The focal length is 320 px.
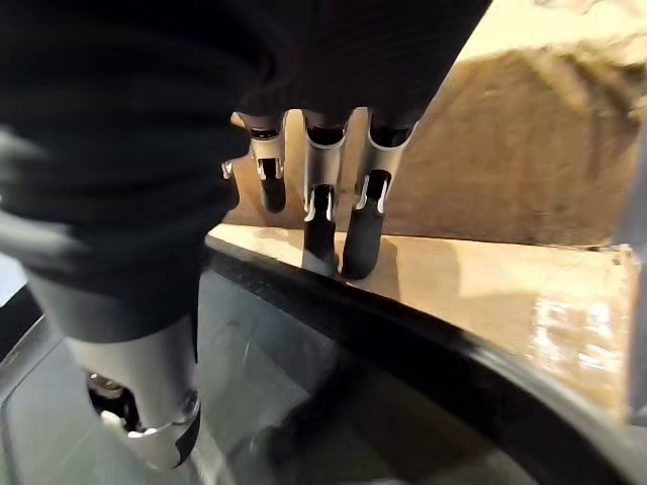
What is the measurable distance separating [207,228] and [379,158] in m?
0.086

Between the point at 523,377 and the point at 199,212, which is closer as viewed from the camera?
the point at 199,212

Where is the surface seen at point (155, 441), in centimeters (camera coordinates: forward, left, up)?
(8.7, 4.1, -5.0)

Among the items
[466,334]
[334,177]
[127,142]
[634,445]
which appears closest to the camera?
[127,142]

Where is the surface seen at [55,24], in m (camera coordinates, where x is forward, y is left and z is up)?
(0.037, 0.030, 0.028)

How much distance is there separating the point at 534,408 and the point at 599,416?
14 millimetres

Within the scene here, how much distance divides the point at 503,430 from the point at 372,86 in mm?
105

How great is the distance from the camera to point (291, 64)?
0.062m

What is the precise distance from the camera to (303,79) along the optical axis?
0.230 ft

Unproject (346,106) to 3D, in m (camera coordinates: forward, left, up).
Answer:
(0.085, -0.010, 0.040)

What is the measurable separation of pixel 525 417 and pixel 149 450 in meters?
0.104

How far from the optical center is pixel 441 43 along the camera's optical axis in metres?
0.065

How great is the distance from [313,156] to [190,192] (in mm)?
95

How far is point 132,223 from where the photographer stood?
0.177 ft

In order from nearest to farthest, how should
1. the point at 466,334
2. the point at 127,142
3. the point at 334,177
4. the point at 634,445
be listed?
the point at 127,142 → the point at 634,445 → the point at 466,334 → the point at 334,177

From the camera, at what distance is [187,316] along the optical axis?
0.246 feet

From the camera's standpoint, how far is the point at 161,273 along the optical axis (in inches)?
2.48

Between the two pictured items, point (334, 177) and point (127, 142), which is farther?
point (334, 177)

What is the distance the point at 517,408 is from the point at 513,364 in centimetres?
1.2

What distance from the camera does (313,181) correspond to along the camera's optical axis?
154mm

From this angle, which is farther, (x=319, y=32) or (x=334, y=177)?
(x=334, y=177)

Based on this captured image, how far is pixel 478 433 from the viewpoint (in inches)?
4.21

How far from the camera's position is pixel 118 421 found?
0.081 meters
